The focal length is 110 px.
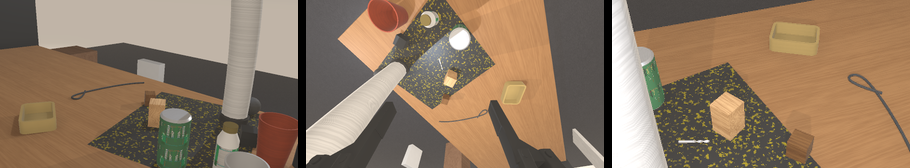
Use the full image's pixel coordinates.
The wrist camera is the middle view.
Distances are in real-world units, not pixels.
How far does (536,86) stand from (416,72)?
1.982ft

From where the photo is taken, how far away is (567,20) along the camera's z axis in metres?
1.150

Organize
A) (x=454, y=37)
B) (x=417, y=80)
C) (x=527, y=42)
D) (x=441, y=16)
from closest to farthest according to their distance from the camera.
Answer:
(x=454, y=37), (x=441, y=16), (x=527, y=42), (x=417, y=80)

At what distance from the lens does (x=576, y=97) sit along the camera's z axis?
1687 mm

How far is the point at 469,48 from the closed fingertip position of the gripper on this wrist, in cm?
40.0

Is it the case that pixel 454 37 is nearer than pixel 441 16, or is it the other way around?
pixel 454 37

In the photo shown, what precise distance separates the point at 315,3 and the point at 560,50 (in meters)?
2.760

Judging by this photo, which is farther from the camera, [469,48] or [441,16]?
[469,48]

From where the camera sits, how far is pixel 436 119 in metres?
0.725

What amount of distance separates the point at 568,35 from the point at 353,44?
1.905 m

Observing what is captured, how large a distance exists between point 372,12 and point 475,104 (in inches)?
22.95

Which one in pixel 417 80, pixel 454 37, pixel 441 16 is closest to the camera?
pixel 454 37

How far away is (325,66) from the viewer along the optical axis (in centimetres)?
155.7

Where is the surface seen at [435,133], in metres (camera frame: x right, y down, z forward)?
(-0.411, 1.056, 2.337)

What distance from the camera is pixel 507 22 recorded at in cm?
40.8

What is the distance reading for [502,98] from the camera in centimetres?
57.6

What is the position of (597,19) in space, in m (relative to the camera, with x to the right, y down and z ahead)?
(1.477, -0.663, 1.136)

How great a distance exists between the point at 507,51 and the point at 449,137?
703 mm

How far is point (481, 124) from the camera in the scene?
28.86 inches

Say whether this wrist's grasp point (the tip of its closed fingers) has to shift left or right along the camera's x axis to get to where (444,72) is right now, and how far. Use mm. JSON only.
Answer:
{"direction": "left", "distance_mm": 38}

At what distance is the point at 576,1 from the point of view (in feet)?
3.481

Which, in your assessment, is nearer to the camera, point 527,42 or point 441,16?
point 441,16

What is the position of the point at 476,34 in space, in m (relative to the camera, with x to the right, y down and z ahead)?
(0.086, -0.196, 0.435)

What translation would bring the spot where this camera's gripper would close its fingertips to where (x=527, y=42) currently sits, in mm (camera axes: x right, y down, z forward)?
(308, -190, 332)

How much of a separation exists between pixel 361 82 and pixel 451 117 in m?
1.735

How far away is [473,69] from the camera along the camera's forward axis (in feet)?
1.696
